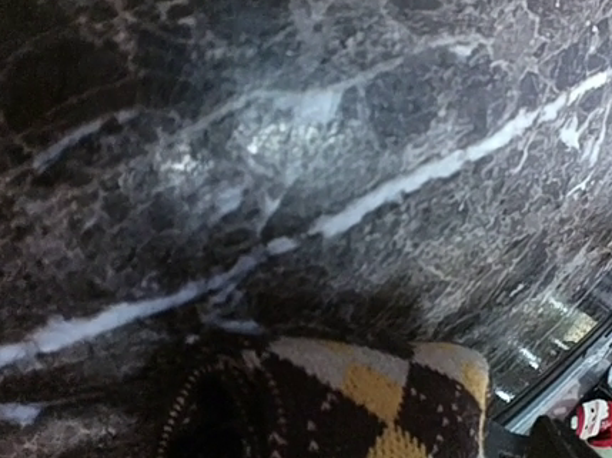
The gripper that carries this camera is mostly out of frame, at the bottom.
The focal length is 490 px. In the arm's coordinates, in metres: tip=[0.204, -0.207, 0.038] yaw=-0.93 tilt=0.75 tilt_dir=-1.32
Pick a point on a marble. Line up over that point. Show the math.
Marble: pixel (361, 93)
Where the gripper would land: (387, 450)
Offset right in the picture ~ 0.019 m (measured in the arm's xy plane; from this camera angle, the point appears left of the landing spot)
Offset up in the picture ~ 0.063 m
Picture right, in the arm's axes = (cos(yaw), sin(yaw)) = (cos(-0.93), sin(-0.93)) = (0.598, -0.802)
Picture up, in the arm's axes = (-sin(yaw), cos(yaw)) = (0.802, 0.598)
Move = offset right * picture right + offset up * picture up = 0.019 * (0.598, -0.802) + 0.063 * (0.802, 0.598) = (0.062, 0.022) m
Target = tip + move = (0.204, -0.207) + (0.062, 0.022) = (0.266, -0.185) m
Length of the move = sqrt(0.062**2 + 0.022**2) = 0.066 m
Lined up before moving (within 0.02 m)? 0.066 >= 0.02, so no
